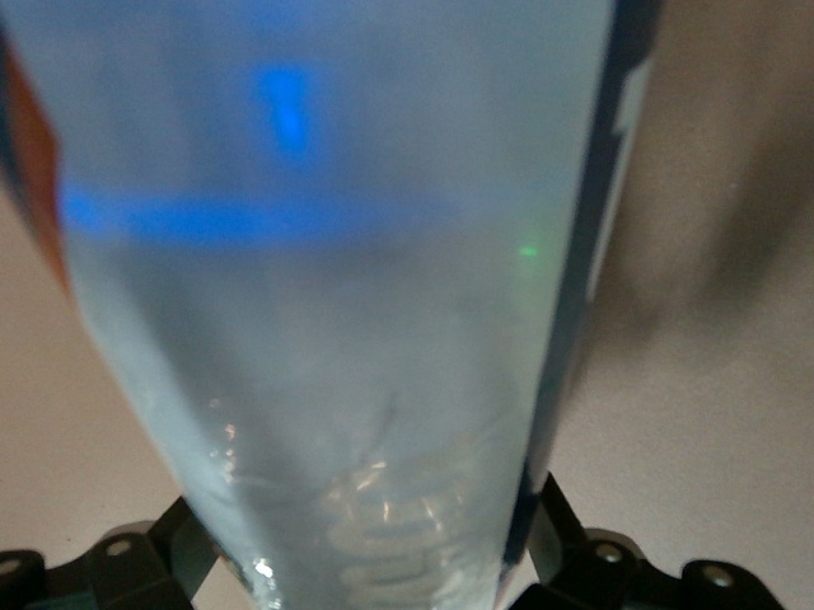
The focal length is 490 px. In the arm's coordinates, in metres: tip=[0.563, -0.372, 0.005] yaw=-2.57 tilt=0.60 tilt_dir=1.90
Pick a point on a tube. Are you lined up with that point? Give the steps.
Tube: pixel (345, 318)
Where the gripper would land if lowered straight down: (389, 456)
Error right in the image: about 0.000 m
Error up in the image: about 0.085 m
Image right, in the arm's axes = (cos(yaw), sin(yaw)) = (cos(-2.57), sin(-2.57)) = (-0.841, -0.541)
Image up, in the arm's axes = (-sin(yaw), cos(yaw)) = (0.541, -0.841)
Move = error right * image right + error up * image up = 0.000 * (-0.841, -0.541) + 0.085 * (0.541, -0.841) = (0.046, -0.071) m
Target = tip + move = (0.563, -0.372) + (0.046, -0.071) = (0.609, -0.443) m
Distance to move = sqrt(0.046^2 + (-0.071)^2) = 0.085 m
Lined up (within 0.02 m)? 0.085 >= 0.02, so no
